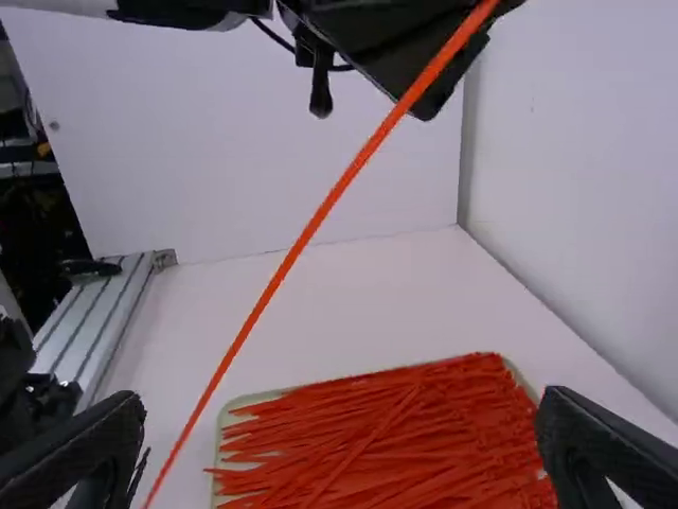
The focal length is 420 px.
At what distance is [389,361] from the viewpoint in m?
0.568

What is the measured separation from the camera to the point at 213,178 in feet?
2.624

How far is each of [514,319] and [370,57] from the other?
1.854ft

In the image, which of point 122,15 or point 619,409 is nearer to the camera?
point 122,15

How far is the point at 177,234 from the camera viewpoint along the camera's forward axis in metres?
0.835

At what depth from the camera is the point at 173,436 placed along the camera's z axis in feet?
1.572

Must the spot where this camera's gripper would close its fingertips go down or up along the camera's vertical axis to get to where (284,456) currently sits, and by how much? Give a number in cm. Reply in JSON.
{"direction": "down", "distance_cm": 17.5}

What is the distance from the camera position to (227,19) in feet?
0.735

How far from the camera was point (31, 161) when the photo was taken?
1.487 meters

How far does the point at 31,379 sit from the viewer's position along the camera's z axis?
49.9cm

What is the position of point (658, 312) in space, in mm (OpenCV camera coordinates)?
(374, 62, 483)

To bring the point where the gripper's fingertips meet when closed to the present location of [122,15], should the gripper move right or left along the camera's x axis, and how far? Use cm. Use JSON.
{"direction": "left", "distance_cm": 11.5}

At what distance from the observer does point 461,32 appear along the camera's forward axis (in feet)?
0.401

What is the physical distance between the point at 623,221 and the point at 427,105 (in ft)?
1.509

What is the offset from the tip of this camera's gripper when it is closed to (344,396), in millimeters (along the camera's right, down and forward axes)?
(5, 131, 411)

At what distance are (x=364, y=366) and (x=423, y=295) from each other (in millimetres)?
196

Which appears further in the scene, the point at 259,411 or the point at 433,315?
the point at 433,315

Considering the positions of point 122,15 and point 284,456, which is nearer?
point 122,15

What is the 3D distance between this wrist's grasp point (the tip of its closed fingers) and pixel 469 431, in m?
0.409

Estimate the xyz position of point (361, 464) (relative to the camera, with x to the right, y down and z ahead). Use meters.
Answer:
(0.022, 0.210, 0.423)

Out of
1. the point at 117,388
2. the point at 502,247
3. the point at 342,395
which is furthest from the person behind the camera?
the point at 502,247

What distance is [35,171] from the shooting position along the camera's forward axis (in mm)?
1483

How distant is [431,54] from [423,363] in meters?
0.470

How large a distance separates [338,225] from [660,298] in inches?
22.43

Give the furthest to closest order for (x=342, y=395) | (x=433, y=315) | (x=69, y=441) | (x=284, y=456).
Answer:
(x=433, y=315), (x=342, y=395), (x=284, y=456), (x=69, y=441)

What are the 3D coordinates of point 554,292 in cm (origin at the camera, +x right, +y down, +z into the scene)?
(34.6, 5.3, 66.8)

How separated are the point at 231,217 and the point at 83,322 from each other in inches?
12.82
